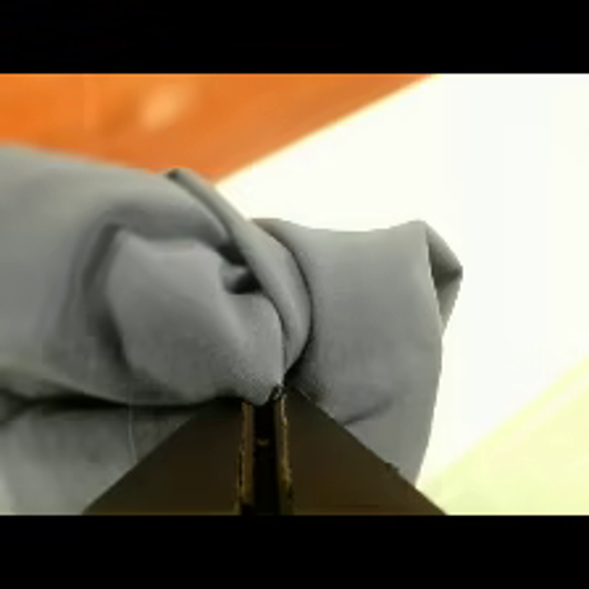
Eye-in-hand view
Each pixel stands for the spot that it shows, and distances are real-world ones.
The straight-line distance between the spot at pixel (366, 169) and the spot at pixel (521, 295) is 220 millimeters.
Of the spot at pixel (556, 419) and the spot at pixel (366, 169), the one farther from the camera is the spot at pixel (366, 169).
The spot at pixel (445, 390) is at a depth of 616 millimeters.
